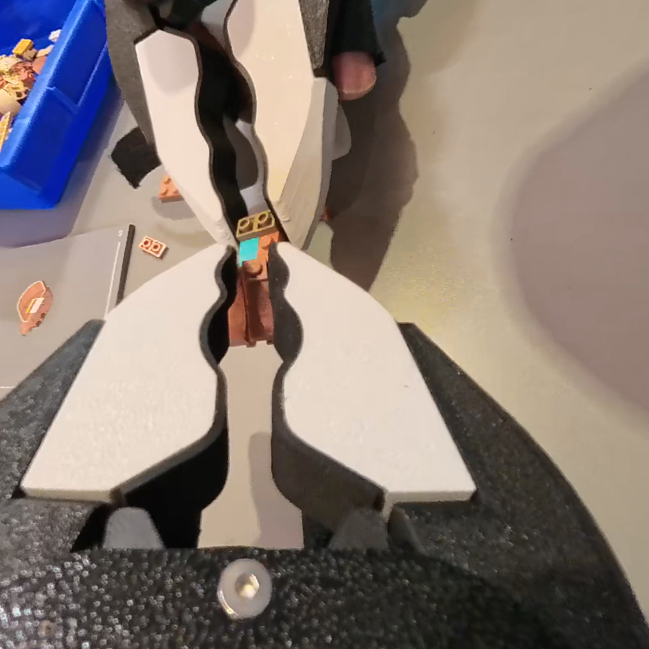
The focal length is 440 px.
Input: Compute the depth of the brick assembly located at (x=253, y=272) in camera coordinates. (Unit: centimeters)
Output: Approximately 13.7 cm
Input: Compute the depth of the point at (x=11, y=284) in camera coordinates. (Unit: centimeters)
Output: Approximately 25.2 cm
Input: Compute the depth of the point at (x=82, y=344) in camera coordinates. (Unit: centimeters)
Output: Approximately 8.1 cm
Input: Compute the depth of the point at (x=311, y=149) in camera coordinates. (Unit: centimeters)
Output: Approximately 13.9 cm
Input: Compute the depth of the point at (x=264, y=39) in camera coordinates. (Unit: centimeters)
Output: Approximately 13.5 cm
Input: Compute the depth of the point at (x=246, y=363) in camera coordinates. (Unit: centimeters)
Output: Approximately 19.8 cm
